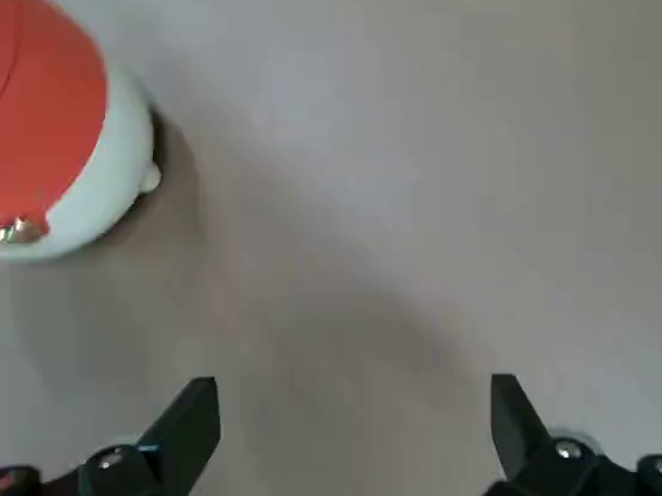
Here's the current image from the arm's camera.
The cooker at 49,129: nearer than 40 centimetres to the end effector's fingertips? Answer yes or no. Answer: Yes.
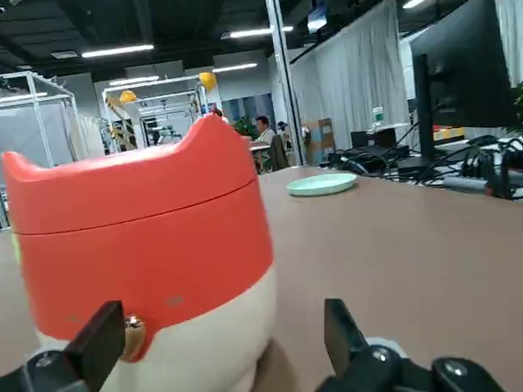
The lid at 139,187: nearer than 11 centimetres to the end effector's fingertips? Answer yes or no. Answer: Yes.
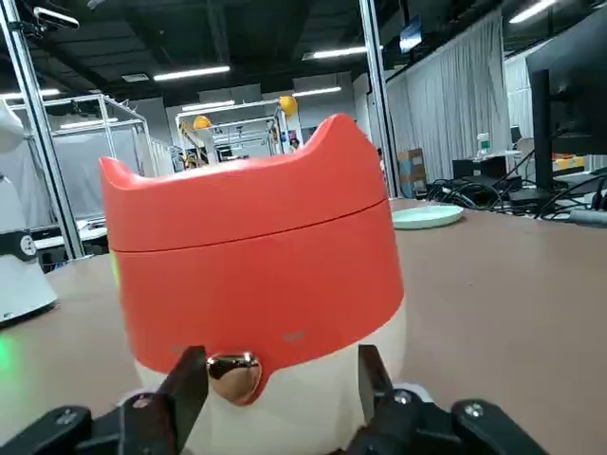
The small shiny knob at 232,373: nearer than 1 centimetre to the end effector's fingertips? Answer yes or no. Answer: No.
